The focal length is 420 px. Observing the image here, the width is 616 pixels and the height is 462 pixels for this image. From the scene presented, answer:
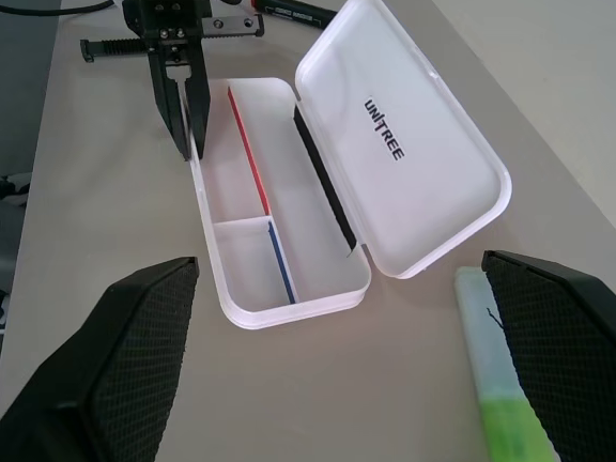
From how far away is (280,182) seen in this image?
310 mm

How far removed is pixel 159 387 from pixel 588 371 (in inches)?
2.80

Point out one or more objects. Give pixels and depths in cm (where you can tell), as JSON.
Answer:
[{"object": "black barrel", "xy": [290, 12], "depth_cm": 42.9}, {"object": "bright green cap", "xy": [502, 404]}, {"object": "tray", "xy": [243, 237], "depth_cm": 27.5}]

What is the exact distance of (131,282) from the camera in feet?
0.256

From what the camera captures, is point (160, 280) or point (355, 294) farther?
point (355, 294)

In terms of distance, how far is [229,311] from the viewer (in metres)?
0.224

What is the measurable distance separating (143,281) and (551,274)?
7.5 centimetres

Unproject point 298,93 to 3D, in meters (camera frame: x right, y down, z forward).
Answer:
(-0.007, -0.108, 0.333)

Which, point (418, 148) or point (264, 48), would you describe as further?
point (264, 48)

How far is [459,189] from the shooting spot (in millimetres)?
226

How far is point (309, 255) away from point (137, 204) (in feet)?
0.397

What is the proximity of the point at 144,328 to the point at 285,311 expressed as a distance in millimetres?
165

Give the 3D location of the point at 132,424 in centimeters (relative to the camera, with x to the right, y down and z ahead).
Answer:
(-2.7, 2.9, 6.4)

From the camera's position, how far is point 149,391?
7.0 centimetres

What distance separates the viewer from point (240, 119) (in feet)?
1.059

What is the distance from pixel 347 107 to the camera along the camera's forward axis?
295 millimetres

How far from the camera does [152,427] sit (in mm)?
72

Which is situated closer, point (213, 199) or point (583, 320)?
point (583, 320)
